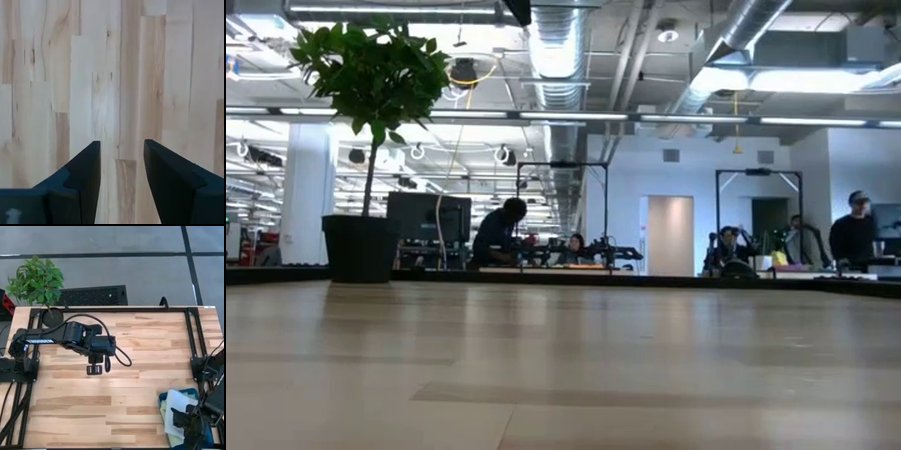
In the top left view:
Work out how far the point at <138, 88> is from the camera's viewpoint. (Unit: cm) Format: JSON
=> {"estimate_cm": 37.0}
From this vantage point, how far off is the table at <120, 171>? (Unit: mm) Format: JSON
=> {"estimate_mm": 381}
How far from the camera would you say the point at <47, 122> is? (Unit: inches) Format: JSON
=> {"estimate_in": 15.9}
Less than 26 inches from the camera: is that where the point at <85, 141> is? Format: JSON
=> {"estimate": true}
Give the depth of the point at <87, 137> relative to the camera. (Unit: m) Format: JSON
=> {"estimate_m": 0.390}
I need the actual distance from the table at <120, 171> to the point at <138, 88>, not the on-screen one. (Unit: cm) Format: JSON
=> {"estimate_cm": 15.8}
